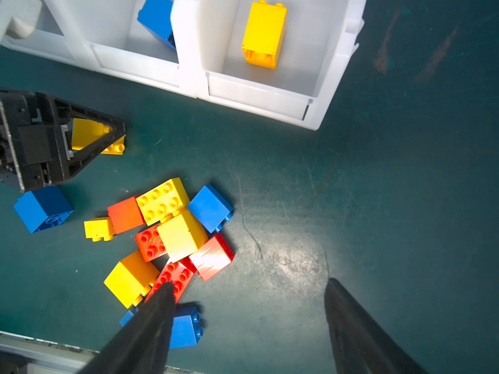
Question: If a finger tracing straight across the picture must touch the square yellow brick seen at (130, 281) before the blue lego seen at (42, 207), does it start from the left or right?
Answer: Right

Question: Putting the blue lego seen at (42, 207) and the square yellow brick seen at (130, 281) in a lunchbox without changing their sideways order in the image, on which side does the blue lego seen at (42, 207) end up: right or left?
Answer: Left

